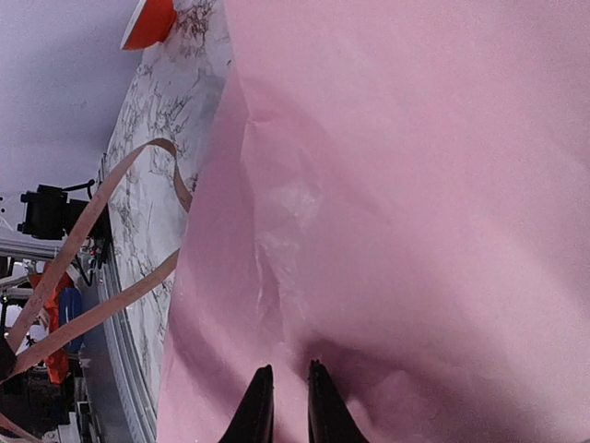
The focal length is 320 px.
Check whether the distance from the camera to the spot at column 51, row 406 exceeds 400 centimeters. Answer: No
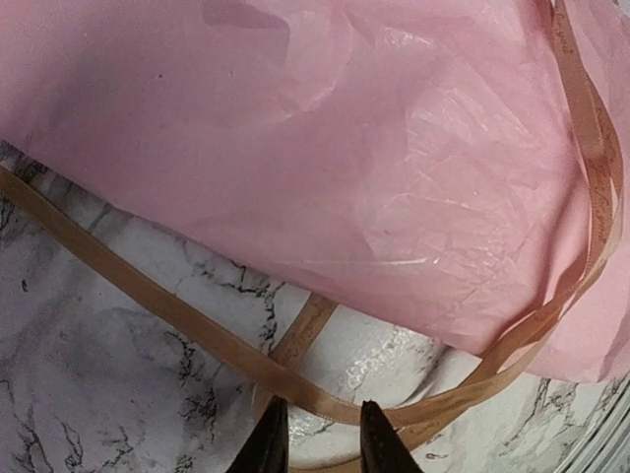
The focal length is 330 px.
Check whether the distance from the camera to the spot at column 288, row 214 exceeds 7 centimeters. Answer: Yes
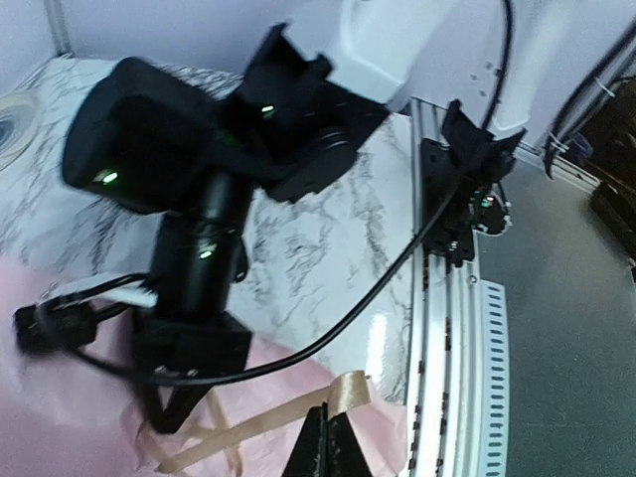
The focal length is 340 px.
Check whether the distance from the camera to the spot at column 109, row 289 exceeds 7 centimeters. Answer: Yes
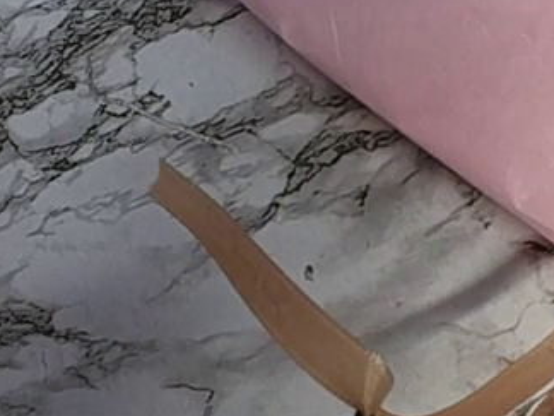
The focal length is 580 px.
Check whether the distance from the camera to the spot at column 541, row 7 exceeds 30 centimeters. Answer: No
